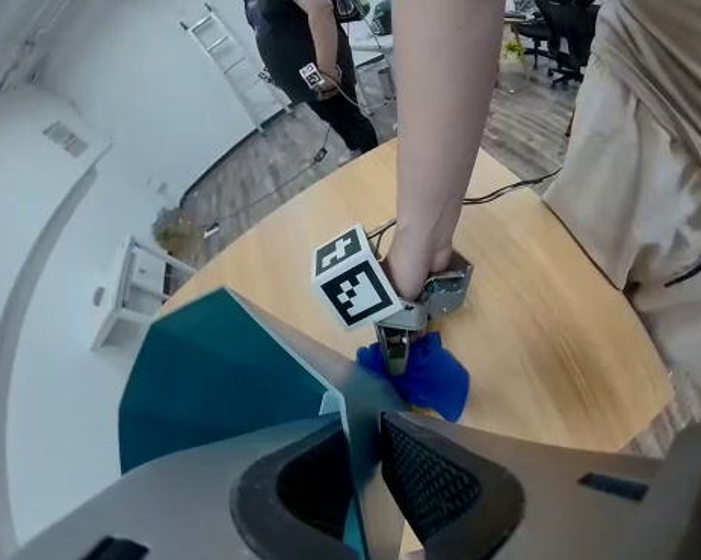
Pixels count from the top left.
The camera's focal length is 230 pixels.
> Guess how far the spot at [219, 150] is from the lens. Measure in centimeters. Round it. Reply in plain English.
The camera is 309 cm from the spot at [219, 150].
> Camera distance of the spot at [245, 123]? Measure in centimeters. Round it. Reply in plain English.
It's about 298 cm away.
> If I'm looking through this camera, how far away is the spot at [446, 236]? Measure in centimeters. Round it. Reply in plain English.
Around 22 cm.
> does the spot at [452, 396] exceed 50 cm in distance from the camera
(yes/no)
no
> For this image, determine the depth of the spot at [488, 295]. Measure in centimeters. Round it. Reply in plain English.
The camera is 34 cm from the spot at [488, 295].
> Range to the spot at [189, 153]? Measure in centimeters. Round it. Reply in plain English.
That's 290 cm.
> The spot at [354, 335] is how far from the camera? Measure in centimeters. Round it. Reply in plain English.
Approximately 41 cm.
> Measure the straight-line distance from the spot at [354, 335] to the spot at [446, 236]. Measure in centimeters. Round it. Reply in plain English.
Estimated: 26 cm.
